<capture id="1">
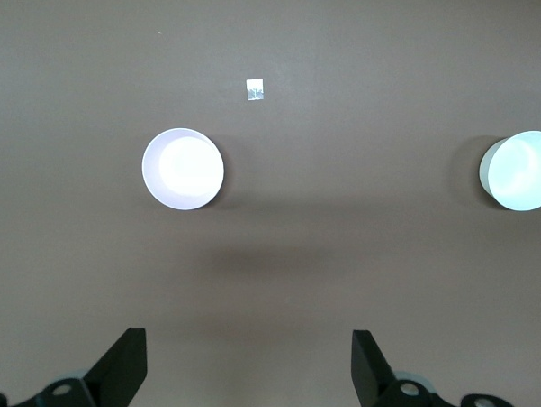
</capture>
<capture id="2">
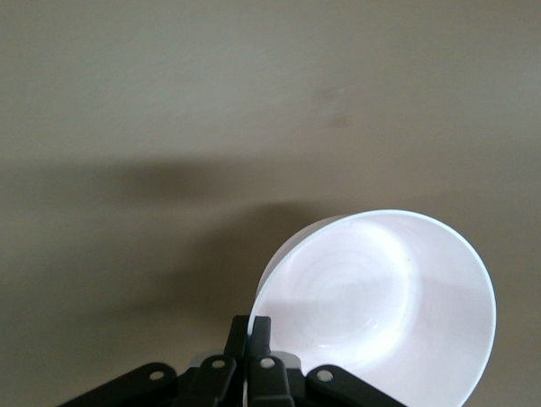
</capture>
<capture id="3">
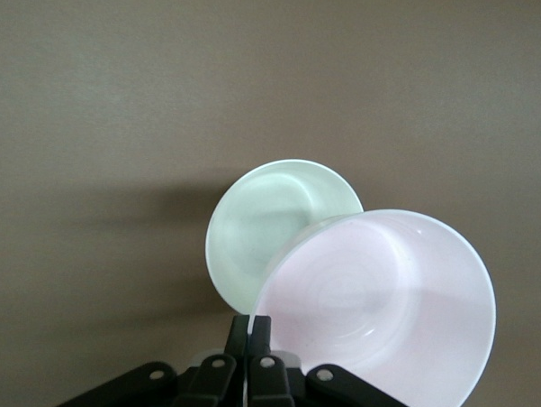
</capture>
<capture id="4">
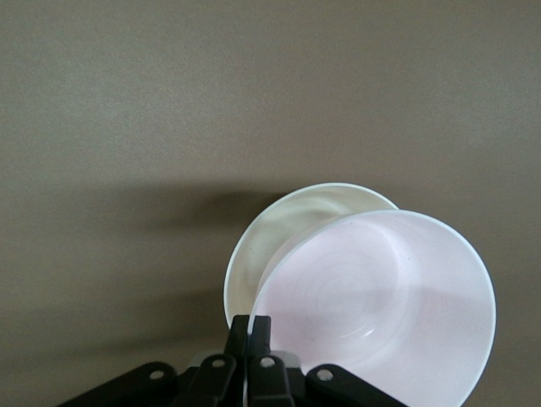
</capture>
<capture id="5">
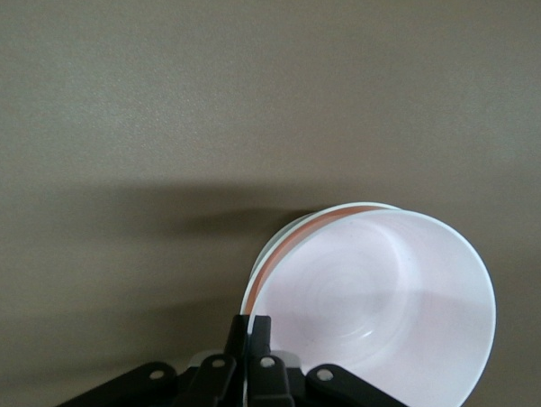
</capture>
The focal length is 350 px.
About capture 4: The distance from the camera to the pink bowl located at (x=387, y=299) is two hundred millimetres.
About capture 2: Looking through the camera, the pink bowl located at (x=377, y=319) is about two hundred two millimetres away.
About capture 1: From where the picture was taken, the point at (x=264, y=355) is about six hundred twenty-three millimetres away.
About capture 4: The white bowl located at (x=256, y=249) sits two hundred twenty-two millimetres from the camera.
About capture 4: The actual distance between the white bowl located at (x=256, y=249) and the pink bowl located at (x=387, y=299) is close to eighty-three millimetres.
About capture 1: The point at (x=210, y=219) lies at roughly five hundred seventy-five millimetres from the camera.
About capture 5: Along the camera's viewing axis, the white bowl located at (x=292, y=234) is one hundred seventy-one millimetres out.
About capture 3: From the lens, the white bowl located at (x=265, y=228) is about two hundred eighty-four millimetres away.
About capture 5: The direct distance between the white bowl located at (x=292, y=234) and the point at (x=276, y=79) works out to ninety-one millimetres.
